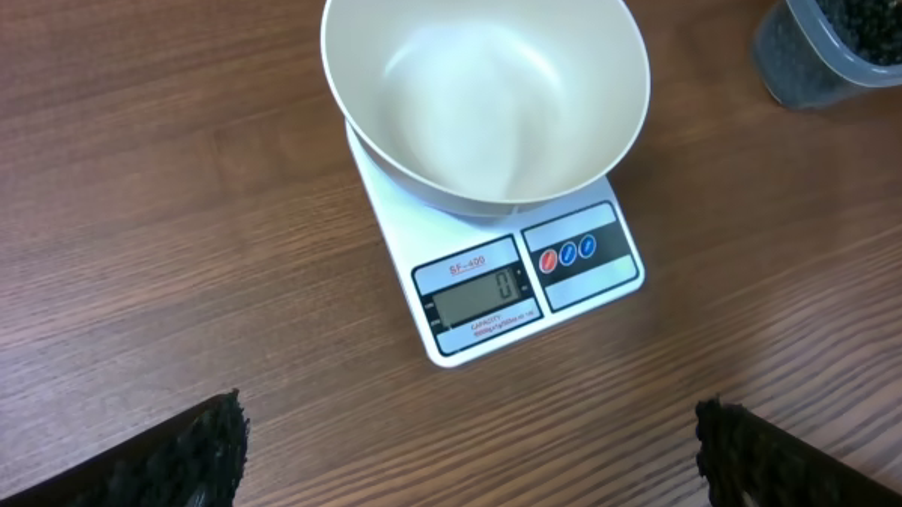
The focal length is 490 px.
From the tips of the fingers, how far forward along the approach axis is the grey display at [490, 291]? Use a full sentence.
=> The grey display at [490, 291] lies ahead of the gripper tips, along the gripper axis, by 18.3 cm.
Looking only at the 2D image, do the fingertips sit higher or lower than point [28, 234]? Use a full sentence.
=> In the 2D image, the fingertips appear lower than point [28, 234].
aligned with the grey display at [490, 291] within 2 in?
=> Nope.
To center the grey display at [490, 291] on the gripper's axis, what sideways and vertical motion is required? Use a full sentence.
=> To line the gripper up with the grey display at [490, 291] in its own frame, it should move 0.4 cm right and 7.8 cm down.
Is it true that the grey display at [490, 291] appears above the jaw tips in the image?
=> Yep.
